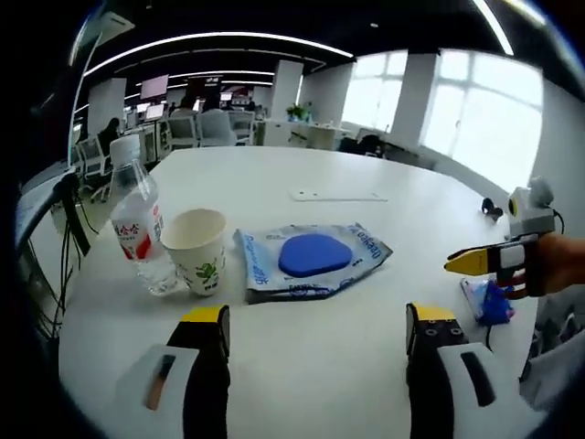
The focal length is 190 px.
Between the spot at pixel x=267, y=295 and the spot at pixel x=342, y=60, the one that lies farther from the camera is the spot at pixel x=342, y=60.
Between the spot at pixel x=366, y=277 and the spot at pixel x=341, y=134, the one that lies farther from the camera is the spot at pixel x=341, y=134.
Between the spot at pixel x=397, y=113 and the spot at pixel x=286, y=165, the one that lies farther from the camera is the spot at pixel x=397, y=113.
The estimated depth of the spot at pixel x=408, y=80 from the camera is 2.3 meters.
